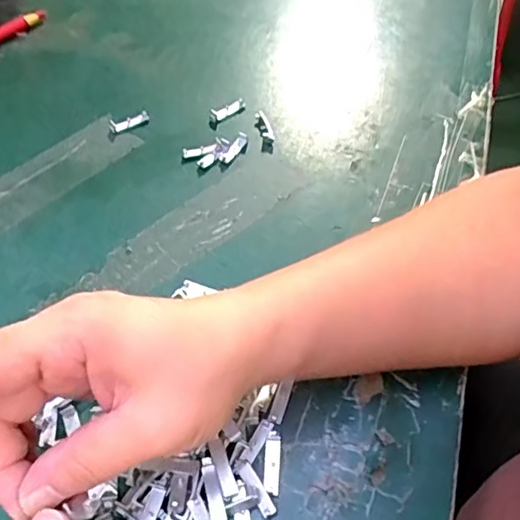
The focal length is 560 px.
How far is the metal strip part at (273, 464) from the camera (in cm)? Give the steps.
Endpoints: (273, 430), (270, 495)
Real span: about 3.1 cm
Apparent span = sqrt((273 - 270)^2 + (495 - 430)^2) = 65 px
Depth = focal length * real span / apparent span = 560 * 3.1 / 65 = 26.7 cm
